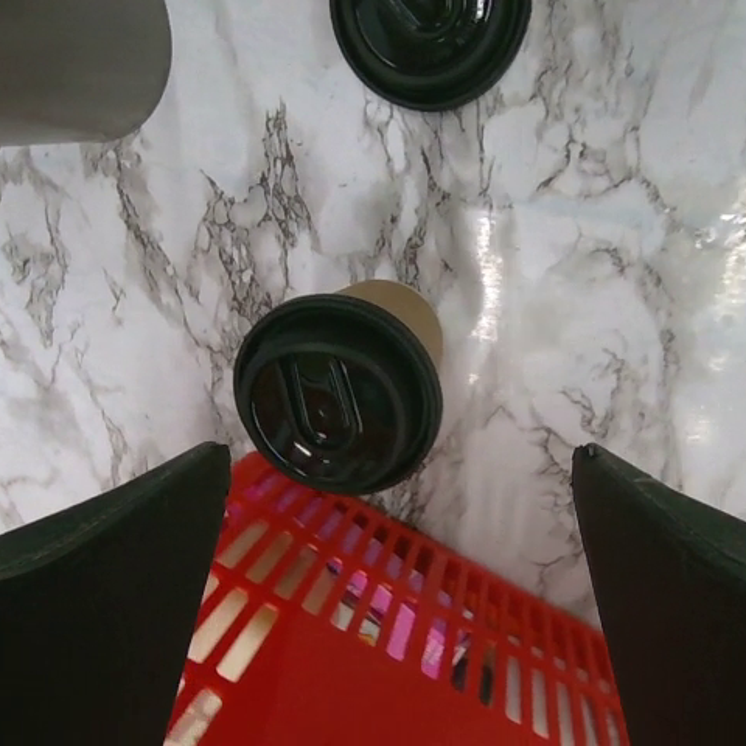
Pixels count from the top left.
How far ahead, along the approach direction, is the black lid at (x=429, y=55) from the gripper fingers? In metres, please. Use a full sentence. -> Counting only the direction the gripper points, the black lid at (x=429, y=55) is ahead of the jaw tips by 0.196m.
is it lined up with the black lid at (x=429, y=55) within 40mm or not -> Yes.
